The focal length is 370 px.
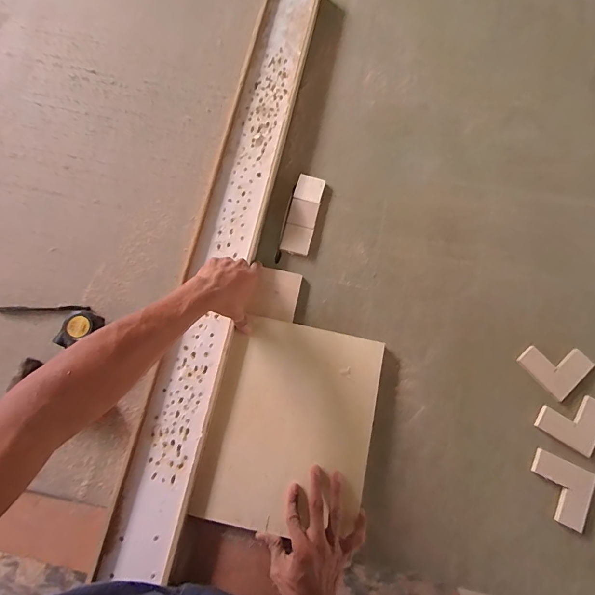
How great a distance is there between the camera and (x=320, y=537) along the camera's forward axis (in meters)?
0.511

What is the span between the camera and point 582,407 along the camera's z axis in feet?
2.007

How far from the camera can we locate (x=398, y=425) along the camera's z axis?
0.608m

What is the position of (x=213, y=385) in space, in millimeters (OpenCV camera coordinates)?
(-135, 141, 599)

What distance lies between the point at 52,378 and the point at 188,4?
82.6cm

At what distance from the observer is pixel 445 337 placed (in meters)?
0.648

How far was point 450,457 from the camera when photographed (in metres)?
0.589

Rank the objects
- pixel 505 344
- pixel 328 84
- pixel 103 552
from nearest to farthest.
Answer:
pixel 103 552 < pixel 505 344 < pixel 328 84

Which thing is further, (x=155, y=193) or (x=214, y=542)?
(x=155, y=193)

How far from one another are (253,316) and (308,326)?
0.095 meters

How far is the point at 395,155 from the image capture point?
2.383ft

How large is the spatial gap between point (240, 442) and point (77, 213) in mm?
495

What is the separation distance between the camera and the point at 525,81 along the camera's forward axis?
0.769 meters

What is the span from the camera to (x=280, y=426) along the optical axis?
594mm

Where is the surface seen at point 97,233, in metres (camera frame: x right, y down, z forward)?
(-0.360, -0.116, 0.674)

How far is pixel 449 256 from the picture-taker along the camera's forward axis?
26.92 inches

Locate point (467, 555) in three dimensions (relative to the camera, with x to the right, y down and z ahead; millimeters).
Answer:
(256, 389, 564)

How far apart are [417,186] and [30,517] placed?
835mm

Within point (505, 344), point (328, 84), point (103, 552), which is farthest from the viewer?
point (328, 84)

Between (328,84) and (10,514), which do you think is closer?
(10,514)

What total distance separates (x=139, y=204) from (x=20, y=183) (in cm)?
21.8

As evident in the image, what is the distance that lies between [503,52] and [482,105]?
0.496 ft

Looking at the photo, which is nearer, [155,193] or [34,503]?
[34,503]
